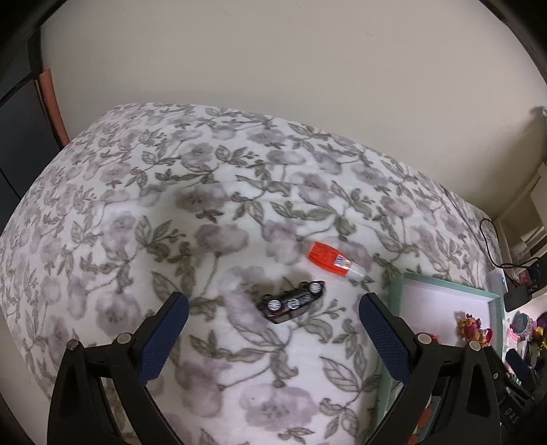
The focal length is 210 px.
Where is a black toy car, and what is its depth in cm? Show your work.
Position in the image: (292, 302)
Edges: (289, 290), (298, 316)
Size in pixels = sqrt((298 - 289)^2 + (316 - 290)^2) = 28 px
Actual size ≈ 2.7 cm
Depth = focal length * actual size / size in pixels = 210 * 2.7 / 28 = 20.2 cm
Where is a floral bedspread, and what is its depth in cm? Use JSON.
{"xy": [170, 223], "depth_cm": 25.7}
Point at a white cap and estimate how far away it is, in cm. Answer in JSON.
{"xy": [357, 272], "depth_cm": 22.9}
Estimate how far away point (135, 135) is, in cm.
36.7
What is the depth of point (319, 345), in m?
0.197
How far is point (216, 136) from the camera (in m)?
0.369
